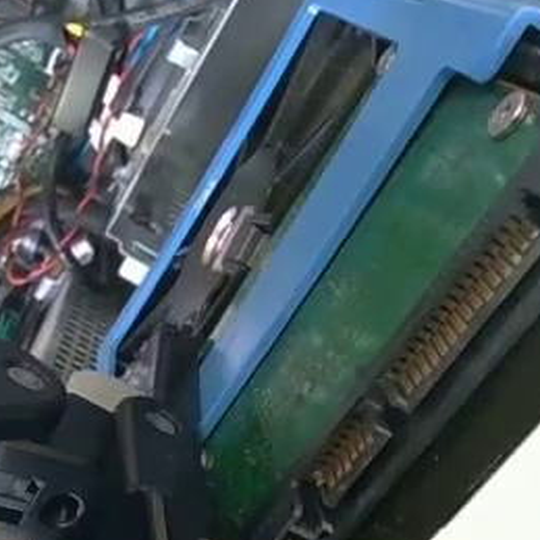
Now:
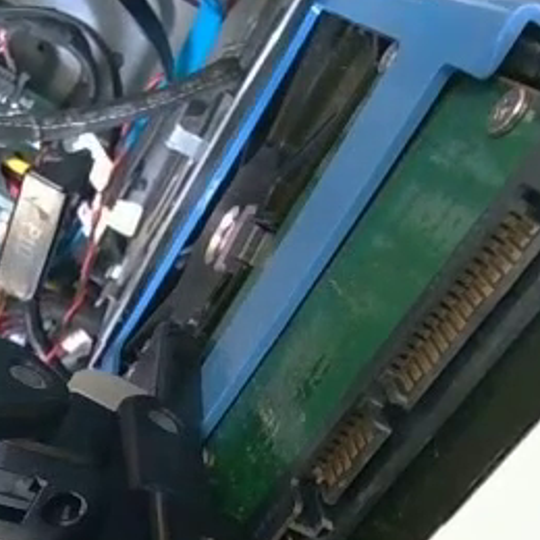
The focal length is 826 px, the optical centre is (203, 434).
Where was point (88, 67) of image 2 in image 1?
[95, 0]
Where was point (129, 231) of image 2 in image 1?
[132, 142]
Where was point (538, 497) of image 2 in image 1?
hidden
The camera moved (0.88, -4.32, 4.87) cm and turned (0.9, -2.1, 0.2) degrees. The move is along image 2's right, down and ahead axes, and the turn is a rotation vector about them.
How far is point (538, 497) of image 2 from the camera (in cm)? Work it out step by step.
In image 1: hidden, so can't triangulate
Depth: about 41.0 cm
